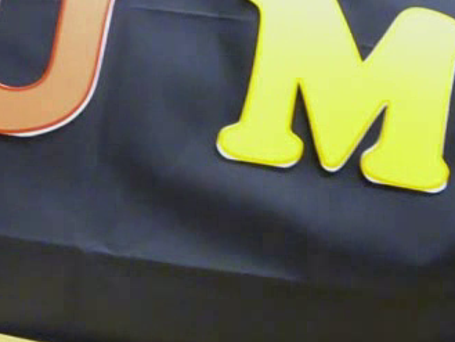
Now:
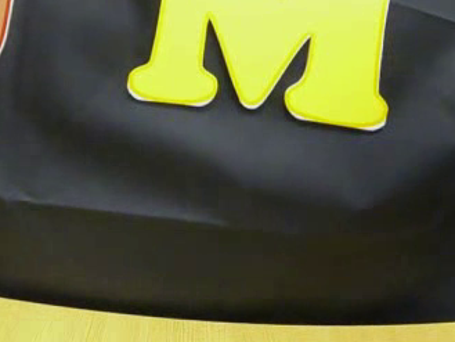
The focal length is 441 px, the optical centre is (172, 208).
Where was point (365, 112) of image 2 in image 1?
[430, 176]
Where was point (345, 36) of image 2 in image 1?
[416, 105]
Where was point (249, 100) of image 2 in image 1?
[330, 163]
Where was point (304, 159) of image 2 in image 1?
[374, 219]
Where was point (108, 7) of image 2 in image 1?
[199, 63]
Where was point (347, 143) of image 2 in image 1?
[412, 204]
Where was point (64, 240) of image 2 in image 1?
[140, 291]
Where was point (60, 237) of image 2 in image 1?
[136, 288]
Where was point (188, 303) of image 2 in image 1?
out of view
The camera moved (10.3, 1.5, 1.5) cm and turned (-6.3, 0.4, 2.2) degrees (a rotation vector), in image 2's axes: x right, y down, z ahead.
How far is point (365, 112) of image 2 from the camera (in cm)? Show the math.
Same point in image 1: (430, 176)
Lens distortion: too large to triangulate
Depth ≈ 53.0 cm
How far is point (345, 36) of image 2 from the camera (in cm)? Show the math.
Same point in image 1: (416, 105)
Lens distortion: too large to triangulate
Depth ≈ 49.4 cm
